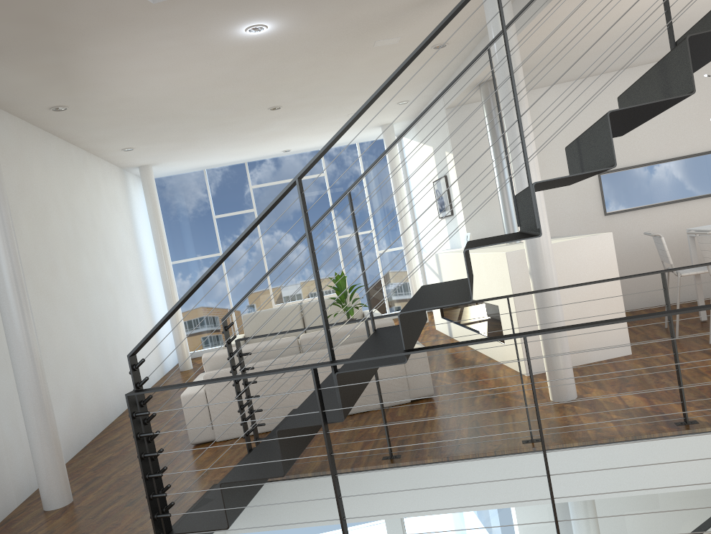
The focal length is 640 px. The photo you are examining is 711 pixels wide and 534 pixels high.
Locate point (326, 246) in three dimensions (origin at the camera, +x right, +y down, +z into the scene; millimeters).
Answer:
(-391, -279, 8565)

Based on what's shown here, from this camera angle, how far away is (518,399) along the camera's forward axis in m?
3.76

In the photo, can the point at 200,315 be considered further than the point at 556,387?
Yes

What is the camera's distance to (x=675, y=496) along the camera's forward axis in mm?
3660

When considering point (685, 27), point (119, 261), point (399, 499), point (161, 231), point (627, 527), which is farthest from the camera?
point (161, 231)

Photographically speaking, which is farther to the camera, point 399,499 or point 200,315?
point 200,315

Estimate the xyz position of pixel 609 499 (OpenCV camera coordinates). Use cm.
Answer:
(150, 137, 373)

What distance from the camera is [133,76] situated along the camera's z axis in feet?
13.6

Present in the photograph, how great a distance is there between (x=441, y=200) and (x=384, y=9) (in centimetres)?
329

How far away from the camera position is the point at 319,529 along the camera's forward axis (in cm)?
848

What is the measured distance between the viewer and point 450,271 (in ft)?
19.1

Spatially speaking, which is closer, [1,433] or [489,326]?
[1,433]

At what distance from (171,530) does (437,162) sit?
5230mm

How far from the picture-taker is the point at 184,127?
5.81 meters

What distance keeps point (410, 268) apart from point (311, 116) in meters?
2.24

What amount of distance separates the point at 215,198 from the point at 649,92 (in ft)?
22.2

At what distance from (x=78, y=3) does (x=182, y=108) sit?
217cm

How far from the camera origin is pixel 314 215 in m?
8.54

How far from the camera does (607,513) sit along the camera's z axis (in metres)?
3.74

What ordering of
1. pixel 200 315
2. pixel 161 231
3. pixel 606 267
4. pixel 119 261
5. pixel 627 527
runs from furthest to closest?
pixel 200 315 → pixel 161 231 → pixel 119 261 → pixel 606 267 → pixel 627 527

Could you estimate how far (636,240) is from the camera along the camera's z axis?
19.5ft

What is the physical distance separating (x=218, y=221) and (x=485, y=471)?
616 centimetres

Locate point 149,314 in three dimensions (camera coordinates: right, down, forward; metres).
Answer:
(-2.33, 0.54, 7.19)
